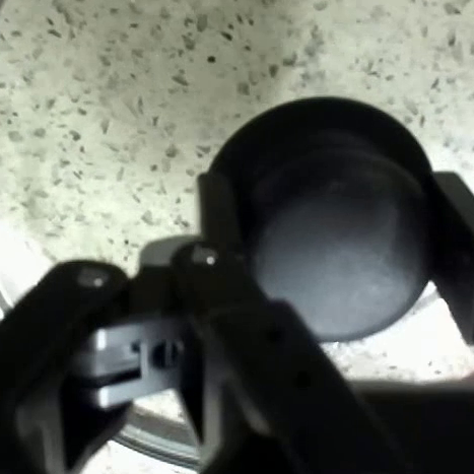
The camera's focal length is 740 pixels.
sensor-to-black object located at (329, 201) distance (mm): 153
